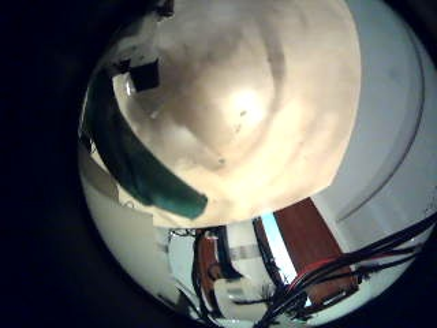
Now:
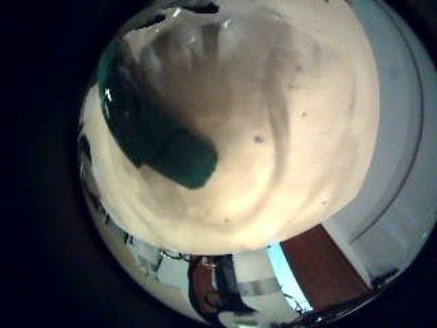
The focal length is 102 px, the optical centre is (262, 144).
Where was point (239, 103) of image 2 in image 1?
[207, 144]
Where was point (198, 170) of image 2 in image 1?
moved
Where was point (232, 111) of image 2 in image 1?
[204, 149]
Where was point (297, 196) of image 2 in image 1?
[259, 186]
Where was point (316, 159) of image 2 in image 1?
[267, 166]
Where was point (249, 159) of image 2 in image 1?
[220, 169]
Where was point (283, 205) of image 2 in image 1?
[250, 191]
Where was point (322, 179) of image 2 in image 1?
[279, 177]
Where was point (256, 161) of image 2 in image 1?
[224, 170]
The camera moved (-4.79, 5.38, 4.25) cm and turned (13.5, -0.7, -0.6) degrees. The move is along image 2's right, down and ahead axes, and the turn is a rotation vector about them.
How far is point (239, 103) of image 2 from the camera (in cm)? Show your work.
Match in image 1: (207, 144)
Lens distortion: too large to triangulate
Estimated depth ≈ 6.6 cm
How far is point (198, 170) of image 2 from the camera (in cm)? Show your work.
Match in image 1: it moved, so can't triangulate
Estimated depth ≈ 5.5 cm
